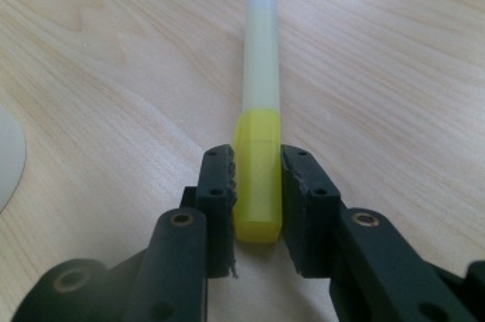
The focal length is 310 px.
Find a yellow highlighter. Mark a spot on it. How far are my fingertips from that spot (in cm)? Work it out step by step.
Where the fingertips would meet: at (252, 171), depth ≈ 11.2 cm
Yellow highlighter: at (255, 142), depth ≈ 9.4 cm
Forward = object depth - fingertip depth = 9.4 - 11.2 = -1.8 cm
Right of the fingertips ≈ 0.0 cm
Down from the fingertips ≈ -1.0 cm
Total distance = √(forward² + right² + down²) = √((-1.8)² + 0.0² + (-1.0)²) = 2.1 cm
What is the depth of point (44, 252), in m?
0.10
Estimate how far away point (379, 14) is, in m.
0.17
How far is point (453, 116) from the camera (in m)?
0.13
